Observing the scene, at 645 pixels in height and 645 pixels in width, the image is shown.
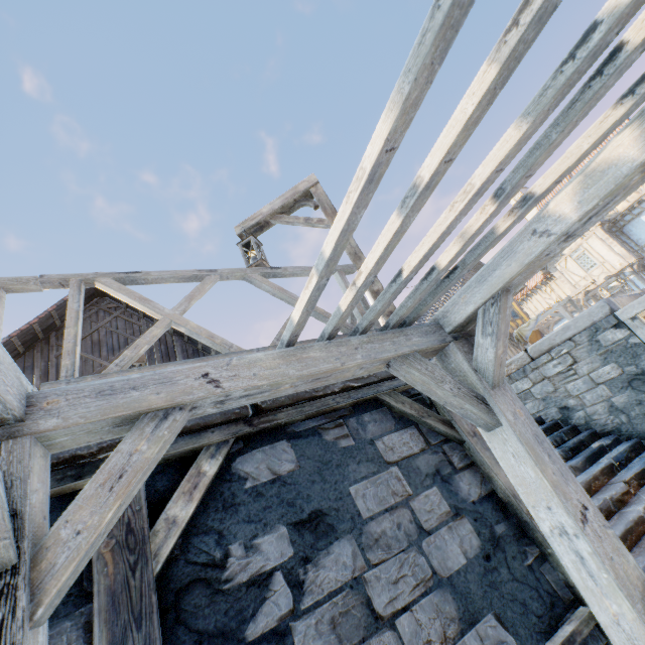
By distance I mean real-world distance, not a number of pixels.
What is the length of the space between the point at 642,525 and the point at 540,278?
26.9 meters

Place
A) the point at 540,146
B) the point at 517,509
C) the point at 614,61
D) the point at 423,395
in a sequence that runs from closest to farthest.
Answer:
the point at 614,61, the point at 540,146, the point at 517,509, the point at 423,395

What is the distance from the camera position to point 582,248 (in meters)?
22.5

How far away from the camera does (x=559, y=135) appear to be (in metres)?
1.30

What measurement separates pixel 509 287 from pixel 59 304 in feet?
30.5

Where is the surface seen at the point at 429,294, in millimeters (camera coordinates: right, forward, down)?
(732, 2199, -189)

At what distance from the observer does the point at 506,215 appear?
5.75 feet

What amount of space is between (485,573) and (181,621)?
6.33ft

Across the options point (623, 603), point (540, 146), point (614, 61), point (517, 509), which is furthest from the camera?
point (517, 509)

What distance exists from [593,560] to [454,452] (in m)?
1.11

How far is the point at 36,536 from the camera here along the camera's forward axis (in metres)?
1.17

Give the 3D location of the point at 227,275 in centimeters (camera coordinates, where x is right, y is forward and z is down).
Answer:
(-94, 320, -46)

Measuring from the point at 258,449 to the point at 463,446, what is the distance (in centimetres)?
183

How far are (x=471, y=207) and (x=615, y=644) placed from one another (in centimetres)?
253

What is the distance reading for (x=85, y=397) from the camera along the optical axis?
141 cm

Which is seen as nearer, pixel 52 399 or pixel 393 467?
pixel 52 399

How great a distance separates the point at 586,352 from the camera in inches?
237

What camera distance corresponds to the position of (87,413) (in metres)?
1.38

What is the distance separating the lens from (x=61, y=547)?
45.0 inches

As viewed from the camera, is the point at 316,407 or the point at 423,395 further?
the point at 423,395

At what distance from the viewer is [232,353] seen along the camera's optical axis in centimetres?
268

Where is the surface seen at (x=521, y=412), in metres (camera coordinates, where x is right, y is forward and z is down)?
(1.41, 2.28, 0.64)

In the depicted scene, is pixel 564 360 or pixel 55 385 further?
pixel 564 360
